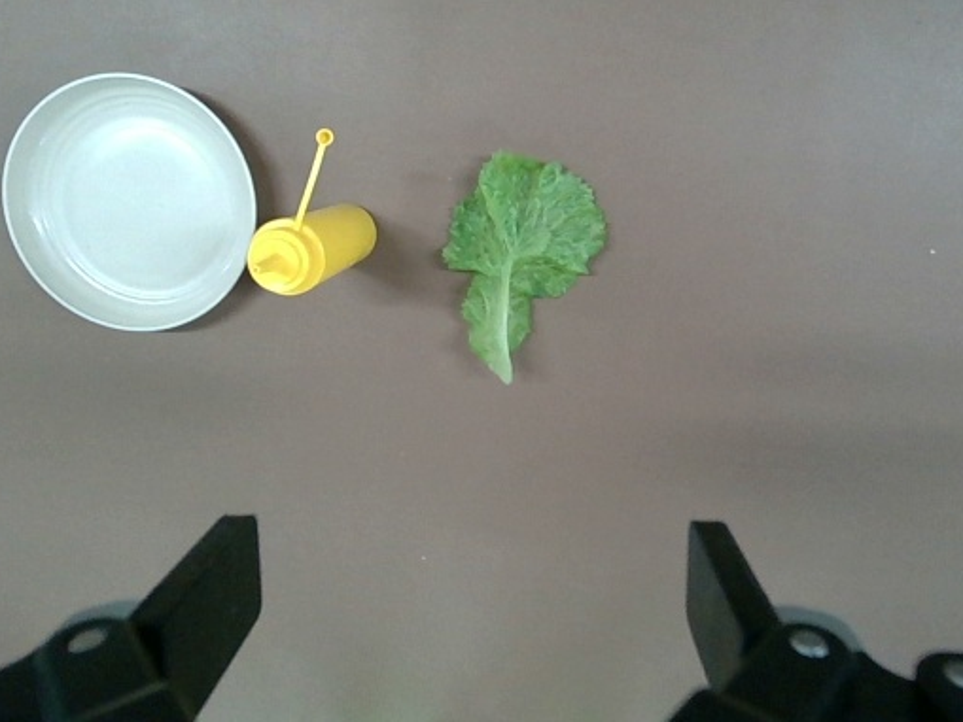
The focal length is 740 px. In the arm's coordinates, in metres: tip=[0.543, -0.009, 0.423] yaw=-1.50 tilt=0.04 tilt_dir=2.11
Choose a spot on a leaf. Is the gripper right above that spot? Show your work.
Leaf: pixel (530, 231)
Spot straight below the gripper: (528, 278)
Gap right in the image ≈ 0.003 m
Gap up in the image ≈ 0.037 m
Image right, in the arm's axes = (cos(yaw), sin(yaw)) = (cos(-1.50), sin(-1.50)) = (0.071, -0.997)
Image up, in the arm's axes = (-sin(yaw), cos(yaw)) = (0.997, 0.071)
Move = gap right × image right + gap up × image up = 0.003 × (0.071, -0.997) + 0.037 × (0.997, 0.071) = (0.037, 0.000) m
New position = tip + move = (0.543, -0.009) + (0.037, 0.000) = (0.580, -0.009) m
Distance to move = √(0.037² + 0.000²) = 0.037 m
Lined up (within 0.02 m)? 0.037 ≥ 0.02, so no
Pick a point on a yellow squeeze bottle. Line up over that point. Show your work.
Yellow squeeze bottle: pixel (303, 250)
Spot straight below the gripper: (528, 278)
Gap right in the image ≈ -0.130 m
Gap up in the image ≈ 0.037 m
Image right, in the arm's axes = (cos(yaw), sin(yaw)) = (cos(-1.50), sin(-1.50)) = (0.071, -0.997)
Image up, in the arm's axes = (-sin(yaw), cos(yaw)) = (0.997, 0.071)
Move = gap right × image right + gap up × image up = -0.130 × (0.071, -0.997) + 0.037 × (0.997, 0.071) = (0.028, 0.132) m
New position = tip + move = (0.543, -0.009) + (0.028, 0.132) = (0.571, 0.123) m
Distance to move = √(0.028² + 0.132²) = 0.135 m
Lined up already (within 0.02 m)? 0.135 ≥ 0.02, so no
